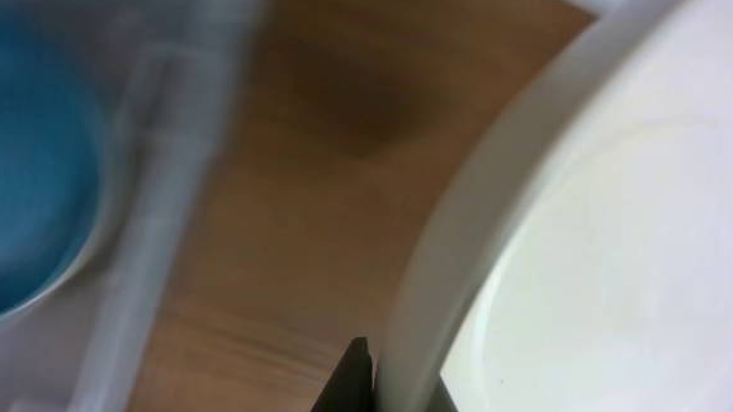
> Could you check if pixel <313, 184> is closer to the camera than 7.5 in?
nope
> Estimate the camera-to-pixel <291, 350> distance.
12.8 in
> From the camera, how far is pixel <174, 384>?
12.0 in
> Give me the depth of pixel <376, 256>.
13.8 in
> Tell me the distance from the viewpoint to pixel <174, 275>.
12.4 in
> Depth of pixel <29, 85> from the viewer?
11.8 in
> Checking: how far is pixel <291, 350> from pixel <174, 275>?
4.2 in
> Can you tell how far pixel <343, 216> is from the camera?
13.8 in
